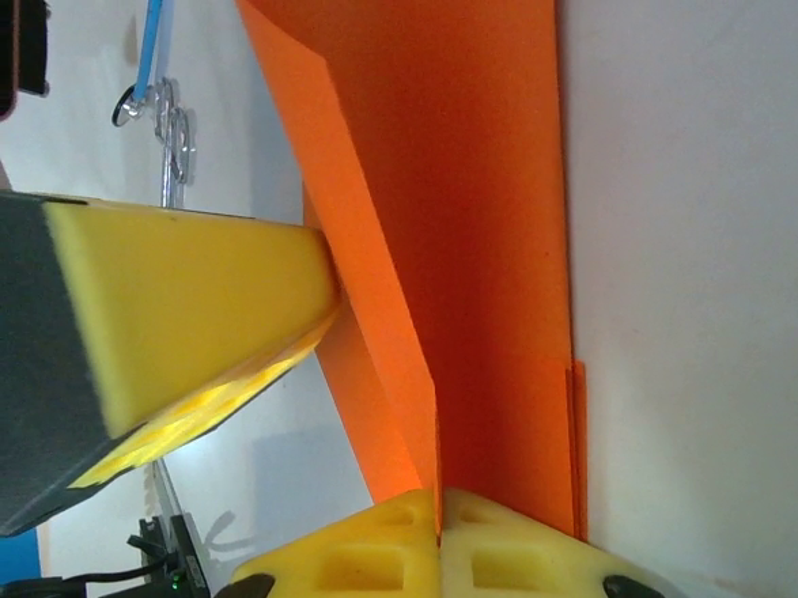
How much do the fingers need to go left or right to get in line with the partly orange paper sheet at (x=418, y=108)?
Left: 0.4 cm.
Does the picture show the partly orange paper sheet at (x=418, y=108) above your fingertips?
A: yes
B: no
A
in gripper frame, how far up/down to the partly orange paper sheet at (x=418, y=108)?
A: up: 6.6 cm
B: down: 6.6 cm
A
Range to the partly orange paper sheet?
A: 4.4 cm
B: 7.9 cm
B
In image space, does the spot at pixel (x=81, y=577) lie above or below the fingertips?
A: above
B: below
B
